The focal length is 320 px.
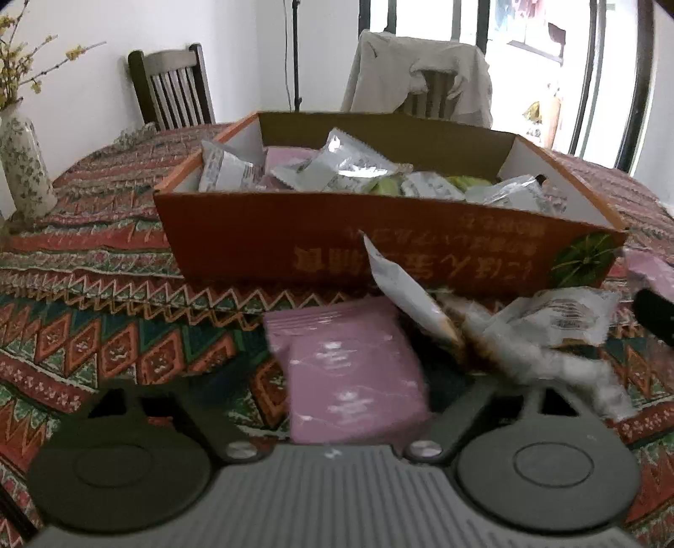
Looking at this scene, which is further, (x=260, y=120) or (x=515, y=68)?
(x=515, y=68)

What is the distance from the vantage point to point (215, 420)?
0.069 meters

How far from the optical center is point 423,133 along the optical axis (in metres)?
0.335

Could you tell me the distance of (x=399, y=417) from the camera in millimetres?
112

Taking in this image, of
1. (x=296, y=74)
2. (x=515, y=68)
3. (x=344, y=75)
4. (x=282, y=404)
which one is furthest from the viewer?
(x=515, y=68)

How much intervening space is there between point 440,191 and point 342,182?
125 mm

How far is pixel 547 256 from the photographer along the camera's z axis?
17.2 cm

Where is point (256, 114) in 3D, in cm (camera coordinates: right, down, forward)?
(-9.3, -19.7, 32.8)

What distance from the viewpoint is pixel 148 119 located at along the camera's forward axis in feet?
2.170

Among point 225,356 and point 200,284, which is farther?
point 200,284

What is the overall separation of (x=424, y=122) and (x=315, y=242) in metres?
0.249

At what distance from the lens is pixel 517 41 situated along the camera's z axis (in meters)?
2.291

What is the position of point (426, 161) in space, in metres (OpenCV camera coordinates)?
(0.112, -0.147, 0.359)

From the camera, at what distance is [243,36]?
1215 mm

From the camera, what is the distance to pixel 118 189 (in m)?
0.349

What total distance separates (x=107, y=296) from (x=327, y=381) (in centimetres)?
18.9

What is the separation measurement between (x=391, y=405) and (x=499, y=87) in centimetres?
384.2

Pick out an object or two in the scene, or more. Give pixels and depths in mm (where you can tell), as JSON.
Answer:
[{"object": "orange cardboard box", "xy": [269, 240], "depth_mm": 181}, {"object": "pink packet", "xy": [354, 371], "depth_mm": 129}, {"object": "desk", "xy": [105, 269], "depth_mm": 221}, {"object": "floral vase", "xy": [23, 167]}]
